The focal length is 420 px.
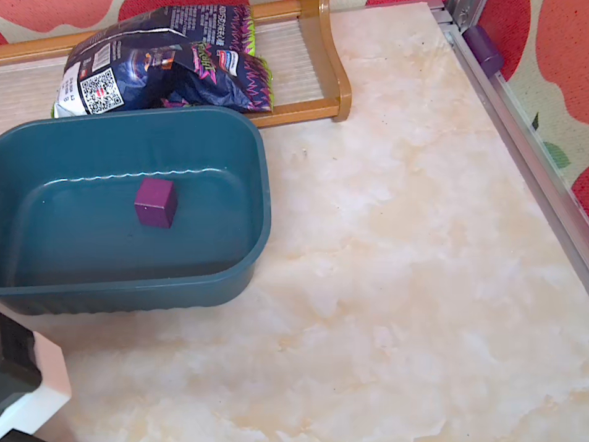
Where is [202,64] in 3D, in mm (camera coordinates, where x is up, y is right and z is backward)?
(130, -85, -376)

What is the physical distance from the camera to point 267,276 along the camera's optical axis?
1.153 feet

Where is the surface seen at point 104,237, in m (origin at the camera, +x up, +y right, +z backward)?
(-0.013, -0.174, -0.353)

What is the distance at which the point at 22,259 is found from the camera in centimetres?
33.1

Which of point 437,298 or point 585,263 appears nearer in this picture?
point 437,298

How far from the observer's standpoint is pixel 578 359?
342mm

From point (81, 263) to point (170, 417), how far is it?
15.1 cm

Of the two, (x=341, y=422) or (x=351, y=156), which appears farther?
(x=351, y=156)

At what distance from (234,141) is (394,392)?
0.227 m

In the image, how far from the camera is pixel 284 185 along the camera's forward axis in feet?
1.340

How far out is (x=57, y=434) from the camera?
10.18 inches

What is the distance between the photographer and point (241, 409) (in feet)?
0.947

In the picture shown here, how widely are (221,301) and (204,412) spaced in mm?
78

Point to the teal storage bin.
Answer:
(102, 287)

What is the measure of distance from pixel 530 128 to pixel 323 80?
0.245 metres

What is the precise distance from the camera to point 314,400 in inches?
11.81

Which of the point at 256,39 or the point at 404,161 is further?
the point at 256,39

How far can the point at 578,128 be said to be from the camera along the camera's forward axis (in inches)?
19.37
